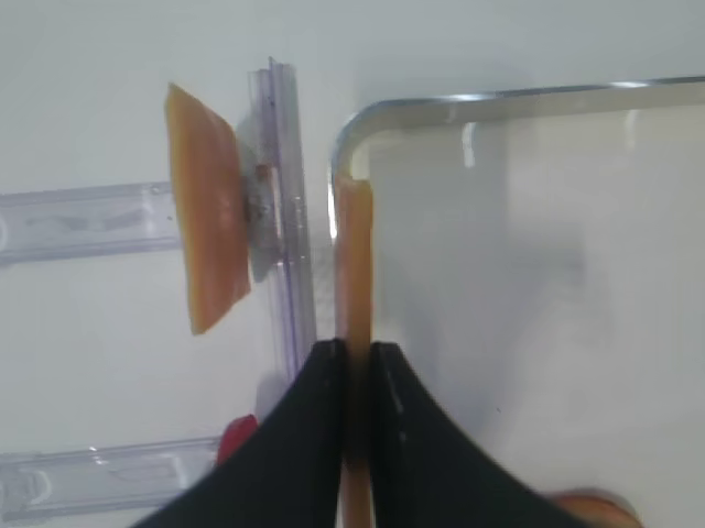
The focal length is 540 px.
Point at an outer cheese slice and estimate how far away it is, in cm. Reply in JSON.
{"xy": [206, 184], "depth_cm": 19.5}
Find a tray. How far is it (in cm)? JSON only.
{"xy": [540, 213], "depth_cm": 27.4}
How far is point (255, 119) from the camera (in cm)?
26.5
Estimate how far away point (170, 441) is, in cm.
28.5
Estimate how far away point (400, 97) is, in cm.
26.5
